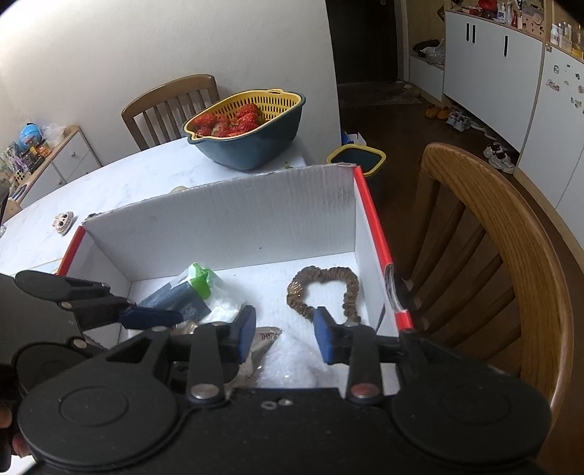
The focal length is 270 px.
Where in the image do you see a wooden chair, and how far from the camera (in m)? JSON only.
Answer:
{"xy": [511, 238], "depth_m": 0.255}

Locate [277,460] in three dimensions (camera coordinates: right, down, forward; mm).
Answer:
(-2, 37, 37)

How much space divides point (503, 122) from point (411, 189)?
94.1 centimetres

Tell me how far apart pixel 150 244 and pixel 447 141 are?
209.6cm

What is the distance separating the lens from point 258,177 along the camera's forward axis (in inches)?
8.26

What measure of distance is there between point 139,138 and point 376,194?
115.1cm

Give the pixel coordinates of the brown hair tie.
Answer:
(323,292)

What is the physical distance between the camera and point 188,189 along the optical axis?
0.216 metres

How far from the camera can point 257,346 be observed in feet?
0.714

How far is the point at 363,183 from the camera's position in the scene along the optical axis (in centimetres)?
18.5

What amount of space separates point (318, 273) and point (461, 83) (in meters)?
2.288

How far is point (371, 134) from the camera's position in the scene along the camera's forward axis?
1.823 meters

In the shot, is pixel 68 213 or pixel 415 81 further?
pixel 415 81

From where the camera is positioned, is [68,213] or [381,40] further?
[381,40]

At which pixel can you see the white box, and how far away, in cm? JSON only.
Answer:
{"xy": [234, 223], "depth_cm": 24.6}

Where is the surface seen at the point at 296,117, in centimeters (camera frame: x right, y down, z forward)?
(1.6, -20.0, 38.1)

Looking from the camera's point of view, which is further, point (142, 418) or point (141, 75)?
point (141, 75)

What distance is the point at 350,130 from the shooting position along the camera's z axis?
1.879 m

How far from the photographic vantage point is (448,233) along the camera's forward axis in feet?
1.377

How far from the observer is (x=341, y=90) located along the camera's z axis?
7.564 ft
